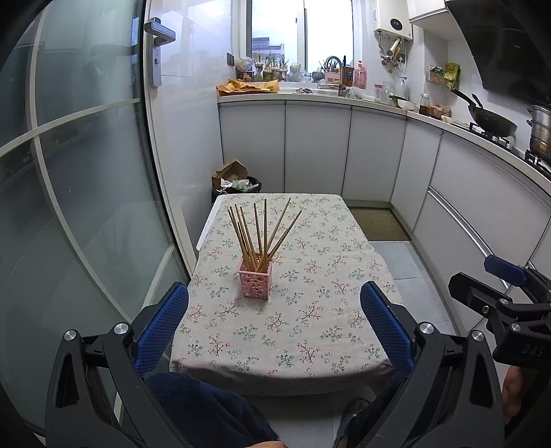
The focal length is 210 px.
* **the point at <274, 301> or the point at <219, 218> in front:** point at <274, 301>
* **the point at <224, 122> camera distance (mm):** 1182
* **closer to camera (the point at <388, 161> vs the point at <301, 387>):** point at <301, 387>
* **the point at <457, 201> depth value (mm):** 716
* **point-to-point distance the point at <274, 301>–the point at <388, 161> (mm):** 1248
